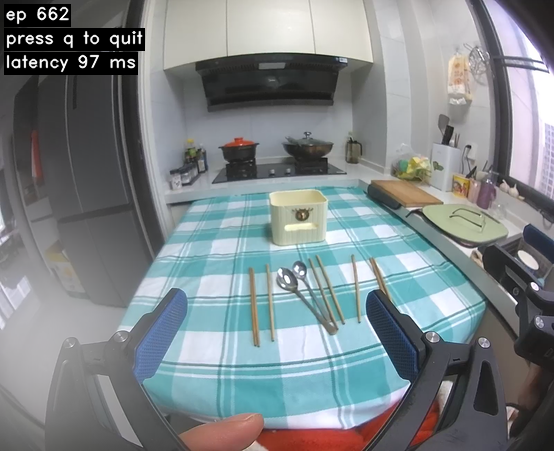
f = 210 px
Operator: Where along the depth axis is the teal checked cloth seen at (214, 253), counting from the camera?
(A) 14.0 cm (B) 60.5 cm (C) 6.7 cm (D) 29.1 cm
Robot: (B) 60.5 cm
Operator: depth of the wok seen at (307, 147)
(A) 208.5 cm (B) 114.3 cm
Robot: (B) 114.3 cm
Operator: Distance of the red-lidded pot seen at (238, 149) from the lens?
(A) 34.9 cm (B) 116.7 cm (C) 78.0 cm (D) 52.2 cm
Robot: (B) 116.7 cm
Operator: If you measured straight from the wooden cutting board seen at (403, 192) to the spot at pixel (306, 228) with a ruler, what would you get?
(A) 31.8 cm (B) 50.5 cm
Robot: (B) 50.5 cm
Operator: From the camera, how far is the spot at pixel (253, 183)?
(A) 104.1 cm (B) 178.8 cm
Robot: (A) 104.1 cm
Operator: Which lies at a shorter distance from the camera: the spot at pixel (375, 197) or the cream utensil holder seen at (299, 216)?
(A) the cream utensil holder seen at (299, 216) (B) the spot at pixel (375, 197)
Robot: (A) the cream utensil holder seen at (299, 216)
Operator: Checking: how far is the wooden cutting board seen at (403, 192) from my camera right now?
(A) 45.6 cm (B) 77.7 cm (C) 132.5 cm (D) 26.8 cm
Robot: (B) 77.7 cm
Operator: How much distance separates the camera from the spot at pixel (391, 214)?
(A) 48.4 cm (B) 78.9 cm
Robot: (B) 78.9 cm
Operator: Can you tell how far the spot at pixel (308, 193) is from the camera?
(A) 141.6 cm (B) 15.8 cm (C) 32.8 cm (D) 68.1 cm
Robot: (D) 68.1 cm
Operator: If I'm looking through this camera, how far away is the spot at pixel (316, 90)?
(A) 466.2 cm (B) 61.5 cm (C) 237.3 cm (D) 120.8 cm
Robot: (D) 120.8 cm
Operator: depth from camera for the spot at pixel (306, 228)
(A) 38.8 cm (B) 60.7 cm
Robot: (B) 60.7 cm
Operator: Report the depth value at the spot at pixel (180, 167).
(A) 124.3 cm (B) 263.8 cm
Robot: (A) 124.3 cm
